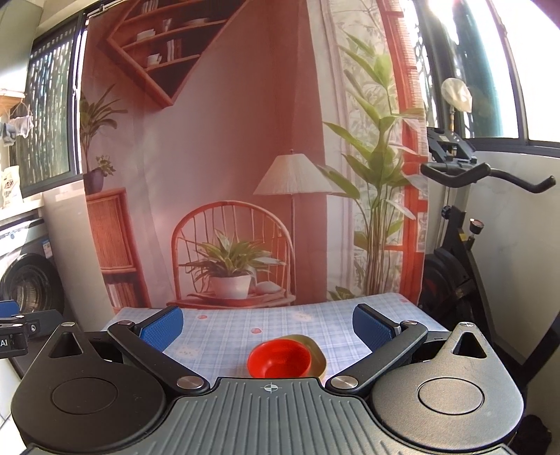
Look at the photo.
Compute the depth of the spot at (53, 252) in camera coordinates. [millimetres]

Approximately 1261 mm.

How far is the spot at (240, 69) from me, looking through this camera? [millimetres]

Approximately 692 mm.

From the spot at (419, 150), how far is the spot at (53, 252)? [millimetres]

Approximately 2014 mm.

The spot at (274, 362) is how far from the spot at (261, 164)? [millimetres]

Approximately 567 mm.

